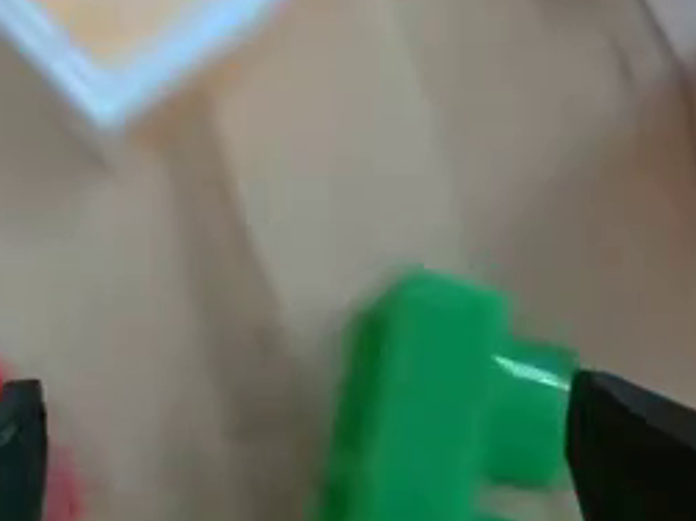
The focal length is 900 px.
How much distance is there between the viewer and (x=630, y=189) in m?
0.196

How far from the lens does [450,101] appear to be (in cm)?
19.7

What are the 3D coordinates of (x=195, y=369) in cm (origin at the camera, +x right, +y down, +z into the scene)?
(-3.0, 2.1, 17.2)

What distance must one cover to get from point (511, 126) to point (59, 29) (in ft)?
0.311

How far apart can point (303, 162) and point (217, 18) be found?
34 mm

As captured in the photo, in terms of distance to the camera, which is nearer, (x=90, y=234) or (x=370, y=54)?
(x=90, y=234)

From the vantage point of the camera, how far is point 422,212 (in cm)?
18.8

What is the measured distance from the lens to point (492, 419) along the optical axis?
0.148 m

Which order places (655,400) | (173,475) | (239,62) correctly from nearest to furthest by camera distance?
(655,400)
(173,475)
(239,62)

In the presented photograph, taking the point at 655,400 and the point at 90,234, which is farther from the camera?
the point at 90,234

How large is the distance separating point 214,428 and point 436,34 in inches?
3.83

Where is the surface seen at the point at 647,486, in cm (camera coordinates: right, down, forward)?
(2.9, 2.3, 9.4)

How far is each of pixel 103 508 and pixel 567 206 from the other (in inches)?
4.34

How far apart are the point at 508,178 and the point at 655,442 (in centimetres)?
10.7

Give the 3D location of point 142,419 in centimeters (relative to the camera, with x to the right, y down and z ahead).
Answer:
(-3.9, 3.0, 16.8)

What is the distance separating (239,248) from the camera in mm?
180

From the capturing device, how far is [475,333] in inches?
5.79

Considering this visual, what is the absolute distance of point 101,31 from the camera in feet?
0.555

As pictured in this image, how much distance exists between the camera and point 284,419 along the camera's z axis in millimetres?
171

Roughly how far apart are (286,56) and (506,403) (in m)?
0.089

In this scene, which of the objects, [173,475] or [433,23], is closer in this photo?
[173,475]

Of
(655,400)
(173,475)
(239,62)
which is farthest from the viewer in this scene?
(239,62)

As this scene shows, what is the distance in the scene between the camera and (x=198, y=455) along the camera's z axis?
0.548 feet
